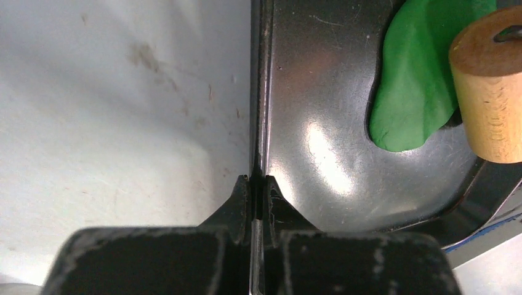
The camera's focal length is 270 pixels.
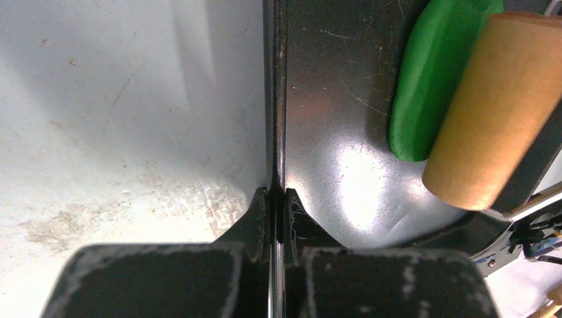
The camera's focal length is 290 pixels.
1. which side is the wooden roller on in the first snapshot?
right
